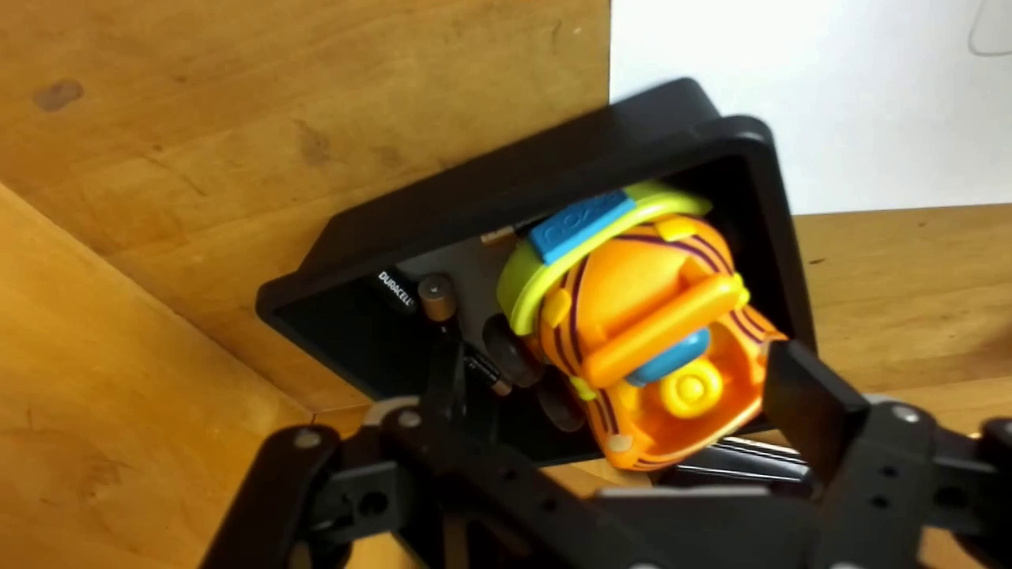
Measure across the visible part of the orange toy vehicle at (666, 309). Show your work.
True span ≈ 5.8 cm
Edge pixels: (561, 369), (734, 271)
Span in pixels = √((734 - 561)² + (369 - 271)²) = 199 px
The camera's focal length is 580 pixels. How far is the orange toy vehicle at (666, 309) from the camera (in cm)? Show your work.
Distance from the camera = focal length · true span / span in pixels = 580 · 5.8 / 199 = 16.9 cm
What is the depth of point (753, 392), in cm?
18.9
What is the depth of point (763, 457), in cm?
36.3
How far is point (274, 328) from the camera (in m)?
0.205
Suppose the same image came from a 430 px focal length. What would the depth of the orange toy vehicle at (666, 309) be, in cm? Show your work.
Distance from the camera = focal length · true span / span in pixels = 430 · 5.8 / 199 = 12.5 cm
